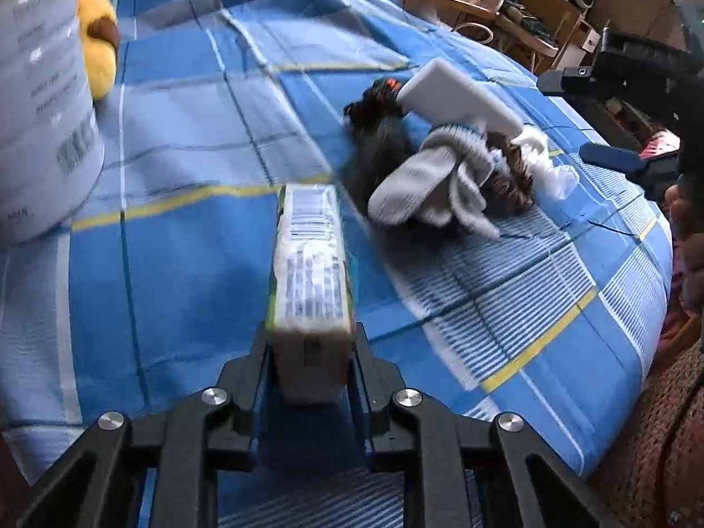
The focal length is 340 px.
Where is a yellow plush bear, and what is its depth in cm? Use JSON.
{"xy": [93, 15], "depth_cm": 18.5}
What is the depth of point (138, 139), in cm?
20.8
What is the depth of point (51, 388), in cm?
10.7
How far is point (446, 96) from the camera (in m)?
0.221
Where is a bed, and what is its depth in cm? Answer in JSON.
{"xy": [179, 276], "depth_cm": 15.5}
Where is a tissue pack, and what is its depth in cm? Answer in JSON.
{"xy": [309, 276], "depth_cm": 9.7}
